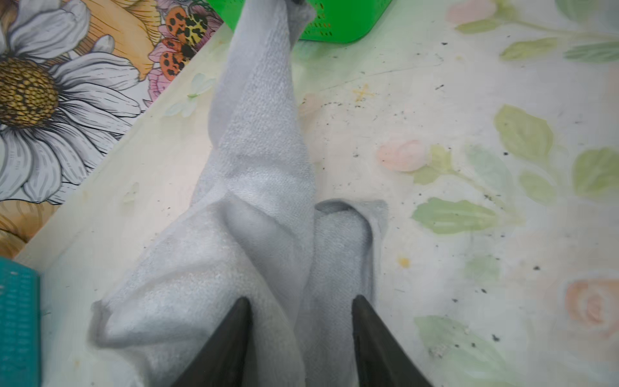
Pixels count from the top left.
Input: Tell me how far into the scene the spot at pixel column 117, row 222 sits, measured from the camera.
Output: 31.6 cm.
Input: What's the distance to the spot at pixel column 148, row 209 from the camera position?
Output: 30.2 cm.
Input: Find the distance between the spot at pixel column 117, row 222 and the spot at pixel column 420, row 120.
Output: 40.9 cm.
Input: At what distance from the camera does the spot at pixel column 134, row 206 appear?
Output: 31.7 cm.
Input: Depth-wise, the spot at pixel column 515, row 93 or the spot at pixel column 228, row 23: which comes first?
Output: The spot at pixel column 515, row 93.
